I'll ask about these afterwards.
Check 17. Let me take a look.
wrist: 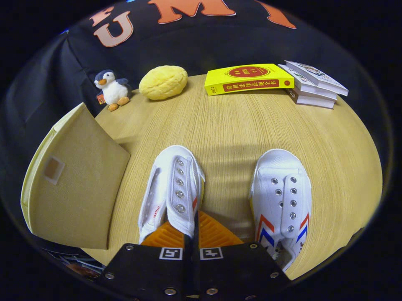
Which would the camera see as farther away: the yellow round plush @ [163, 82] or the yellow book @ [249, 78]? It's the yellow round plush.
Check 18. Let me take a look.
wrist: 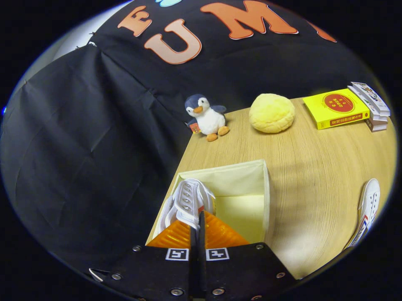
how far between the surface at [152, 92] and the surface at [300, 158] Somewhere around 942 millimeters.
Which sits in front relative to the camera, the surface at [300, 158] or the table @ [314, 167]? It's the table @ [314, 167].
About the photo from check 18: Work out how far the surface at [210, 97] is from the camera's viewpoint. Its depth is about 755 millimeters.
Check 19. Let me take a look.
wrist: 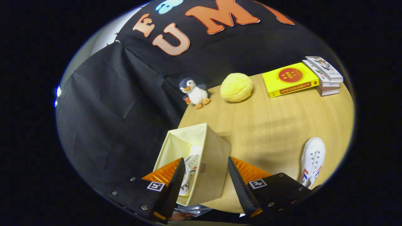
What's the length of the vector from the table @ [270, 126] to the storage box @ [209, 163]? I'd say 259 millimeters.
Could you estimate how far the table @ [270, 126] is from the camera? Roughly 319 millimeters.
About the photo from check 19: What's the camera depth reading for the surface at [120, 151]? Its depth is about 600 millimeters.
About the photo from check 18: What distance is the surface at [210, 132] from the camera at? Depth: 583 millimeters.
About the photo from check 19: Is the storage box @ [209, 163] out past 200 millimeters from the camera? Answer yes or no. yes
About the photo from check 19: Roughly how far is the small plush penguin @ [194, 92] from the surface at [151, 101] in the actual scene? ~551 millimeters
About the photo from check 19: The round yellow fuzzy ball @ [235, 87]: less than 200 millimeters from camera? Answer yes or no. no
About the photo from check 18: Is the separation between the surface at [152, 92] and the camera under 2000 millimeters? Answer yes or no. yes
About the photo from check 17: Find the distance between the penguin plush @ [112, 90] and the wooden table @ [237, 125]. approx 533 millimeters
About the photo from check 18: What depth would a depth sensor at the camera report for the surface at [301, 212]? 230 millimeters from the camera.
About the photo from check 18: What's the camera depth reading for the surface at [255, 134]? That's 486 millimeters.
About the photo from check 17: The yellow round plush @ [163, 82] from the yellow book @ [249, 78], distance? It's about 250 millimeters.
